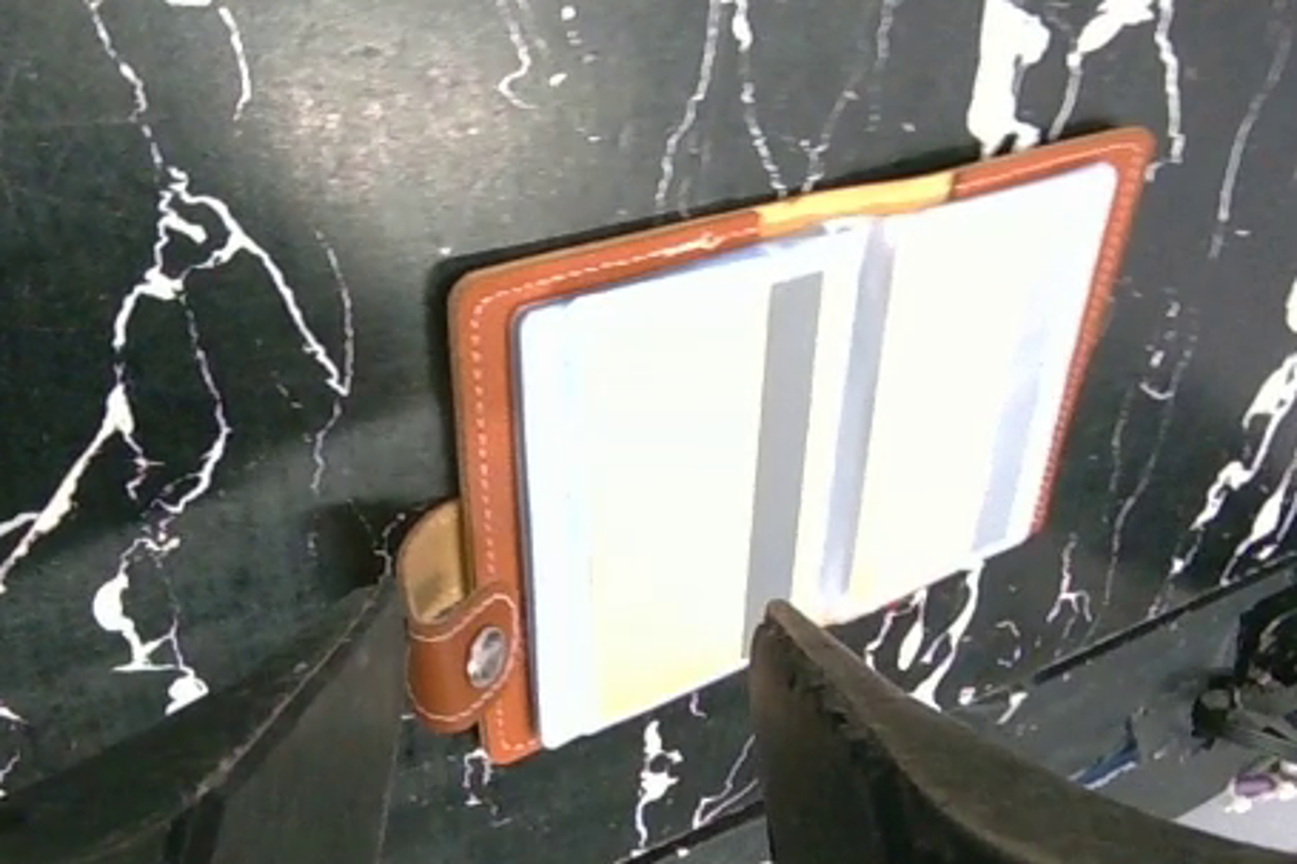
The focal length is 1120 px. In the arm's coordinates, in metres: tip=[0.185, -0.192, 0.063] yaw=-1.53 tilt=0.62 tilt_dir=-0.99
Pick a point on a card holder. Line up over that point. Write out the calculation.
Card holder: pixel (716, 420)
Where the gripper would land: (428, 455)
Offset right in the image: about 0.051 m
Offset up in the image: about -0.003 m
Image right, in the arm's axes = (cos(yaw), sin(yaw)) = (cos(-1.53), sin(-1.53)) = (0.041, -0.999)
Image up, in the arm's axes = (-sin(yaw), cos(yaw)) = (0.999, 0.041)
Move = offset right * image right + offset up * image up = 0.051 * (0.041, -0.999) + (-0.003) * (0.999, 0.041) = (-0.001, -0.051) m
Target = tip + move = (0.185, -0.192) + (-0.001, -0.051) = (0.184, -0.243) m
Length of the move = sqrt((-0.001)^2 + (-0.051)^2) = 0.051 m
Lined up to begin with (within 0.02 m)? 0.051 >= 0.02, so no
